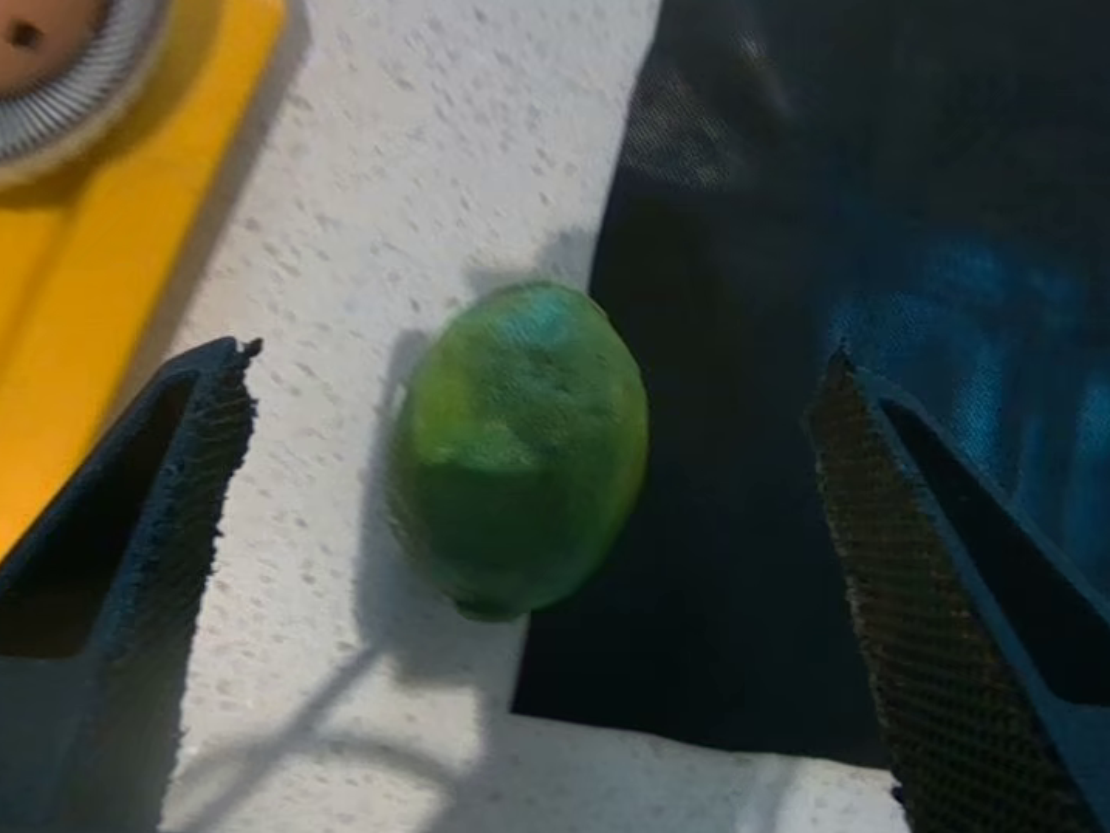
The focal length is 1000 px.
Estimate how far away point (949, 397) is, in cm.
28.4
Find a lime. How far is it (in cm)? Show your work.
Location: (520, 446)
Edge pixels: (411, 556), (625, 343)
Size in the image = √((625 - 411)² + (556 - 343)²) = 302 px
Physical size ≈ 6.8 cm
Depth = focal length · physical size / size in the image = 1000 · 6.8 / 302 = 22.5 cm
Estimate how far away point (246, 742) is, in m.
0.25
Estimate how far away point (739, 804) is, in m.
0.27
